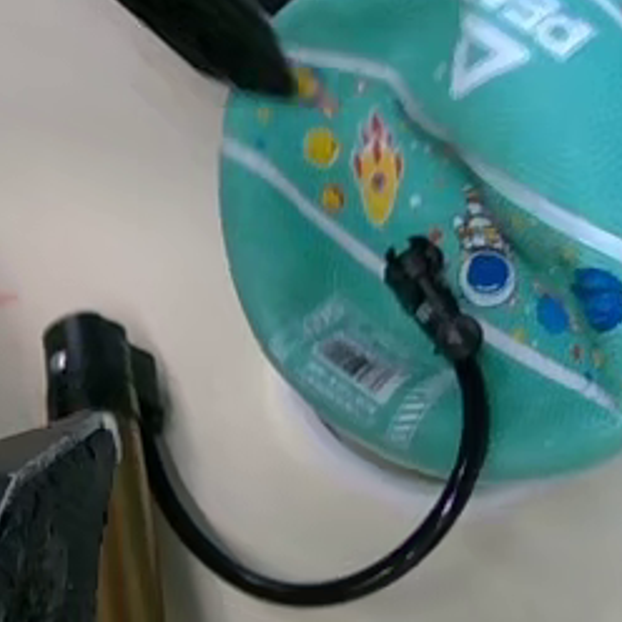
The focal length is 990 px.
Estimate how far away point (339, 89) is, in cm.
29.8
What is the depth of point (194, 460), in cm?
35.4
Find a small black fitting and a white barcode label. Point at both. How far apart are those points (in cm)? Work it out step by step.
Small black fitting: at (412, 274), depth ≈ 28.3 cm
White barcode label: at (352, 357), depth ≈ 31.3 cm
Gap in the image plane ≈ 2.8 cm
Depth gap = 31.3 - 28.3 = 3.0 cm
Total distance = √(gap in the image plane² + depth gap²) = √(2.8² + 3.0²) = 4.1 cm
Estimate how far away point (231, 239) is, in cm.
33.2
